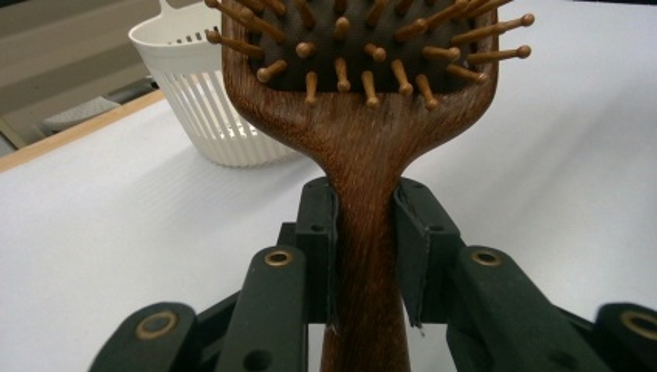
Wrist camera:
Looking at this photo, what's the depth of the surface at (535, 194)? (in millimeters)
202 millimeters
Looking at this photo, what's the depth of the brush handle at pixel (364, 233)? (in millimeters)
83 millimeters
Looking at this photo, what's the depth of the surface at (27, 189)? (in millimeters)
296 millimeters
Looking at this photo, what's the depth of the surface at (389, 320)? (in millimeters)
81 millimeters
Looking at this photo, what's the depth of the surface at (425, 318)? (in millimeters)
70 millimeters
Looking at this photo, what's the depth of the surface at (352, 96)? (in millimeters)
80 millimeters
